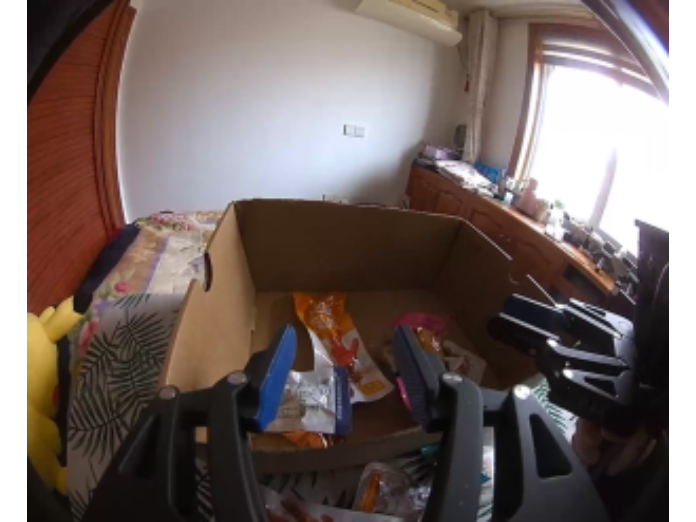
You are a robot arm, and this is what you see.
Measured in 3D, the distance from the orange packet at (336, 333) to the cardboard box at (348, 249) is 10.3 cm.
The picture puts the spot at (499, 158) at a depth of 151.7 cm.
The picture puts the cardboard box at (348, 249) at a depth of 30.0 cm.
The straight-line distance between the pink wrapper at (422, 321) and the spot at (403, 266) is 11.5 cm.
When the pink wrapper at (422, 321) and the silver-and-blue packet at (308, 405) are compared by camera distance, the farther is the pink wrapper.
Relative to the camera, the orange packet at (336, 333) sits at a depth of 25.6 cm.
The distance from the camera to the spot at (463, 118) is 184.6 cm.
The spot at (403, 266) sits 33.6 cm from the camera.
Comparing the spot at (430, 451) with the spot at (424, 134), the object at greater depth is the spot at (424, 134).
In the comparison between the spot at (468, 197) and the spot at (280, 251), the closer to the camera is the spot at (280, 251).
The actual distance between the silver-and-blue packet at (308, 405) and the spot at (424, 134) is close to 224.5 cm.
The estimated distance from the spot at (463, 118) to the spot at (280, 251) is 241.1 cm.
